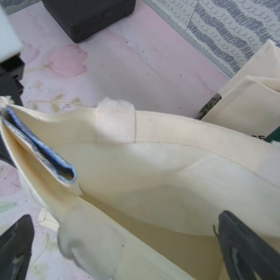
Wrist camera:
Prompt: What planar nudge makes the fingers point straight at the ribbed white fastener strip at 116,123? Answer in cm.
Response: Left 0.8 centimetres; up 0.4 centimetres.

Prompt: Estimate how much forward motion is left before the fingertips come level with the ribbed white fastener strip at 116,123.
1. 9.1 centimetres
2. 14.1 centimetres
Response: 1. 9.1 centimetres

